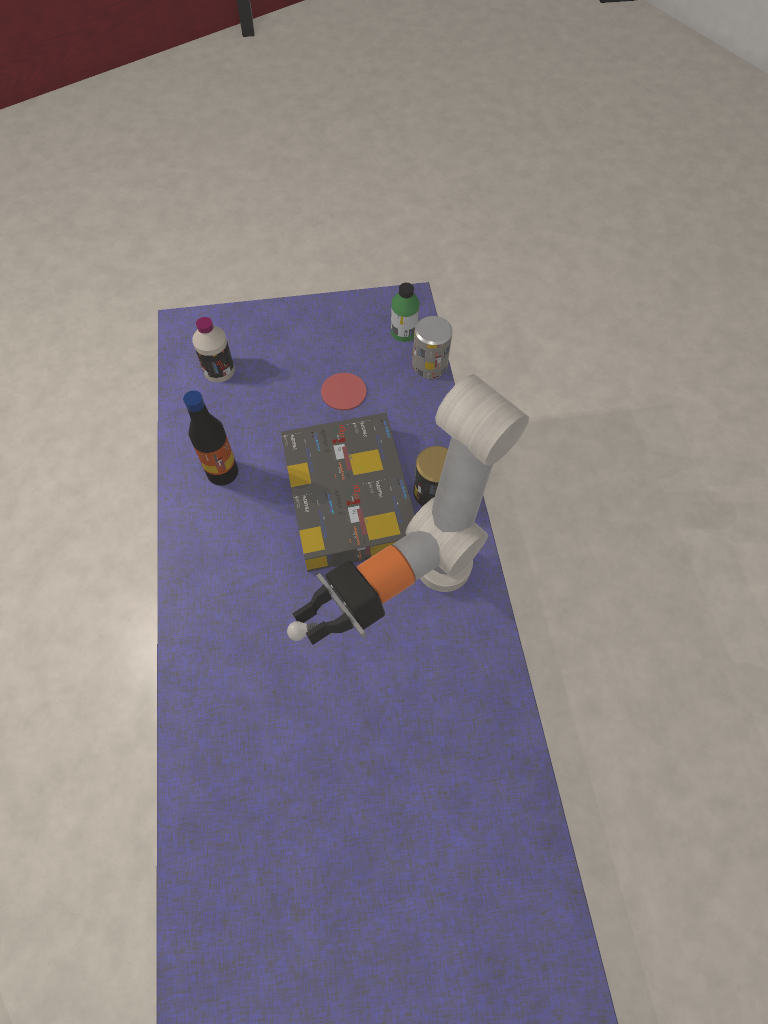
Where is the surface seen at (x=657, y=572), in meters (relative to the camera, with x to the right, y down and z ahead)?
(0.782, 0.173, 1.872)

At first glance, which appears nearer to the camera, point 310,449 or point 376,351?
point 310,449

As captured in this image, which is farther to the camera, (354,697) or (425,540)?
(354,697)

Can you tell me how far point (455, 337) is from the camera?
226.3 cm

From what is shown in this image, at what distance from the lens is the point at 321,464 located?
1.192 meters

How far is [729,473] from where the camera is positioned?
2026 millimetres

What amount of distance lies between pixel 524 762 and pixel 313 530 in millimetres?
507

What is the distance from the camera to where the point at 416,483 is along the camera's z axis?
117.4 centimetres

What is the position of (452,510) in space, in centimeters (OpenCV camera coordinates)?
(8.5, -0.2, 81.5)

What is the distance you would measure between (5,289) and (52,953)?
6.813ft

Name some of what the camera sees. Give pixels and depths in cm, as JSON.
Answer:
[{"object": "bottle", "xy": [404, 313], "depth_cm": 132.8}, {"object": "bulb", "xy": [299, 630], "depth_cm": 80.7}]

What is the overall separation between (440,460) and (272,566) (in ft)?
1.151

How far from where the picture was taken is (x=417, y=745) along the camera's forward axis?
3.372 ft

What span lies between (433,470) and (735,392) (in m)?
1.534

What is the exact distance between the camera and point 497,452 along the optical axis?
2.501ft

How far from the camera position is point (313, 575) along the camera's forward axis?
115.6 centimetres

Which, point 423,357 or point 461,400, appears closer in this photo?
point 461,400

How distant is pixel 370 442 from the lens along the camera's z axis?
1.215 metres
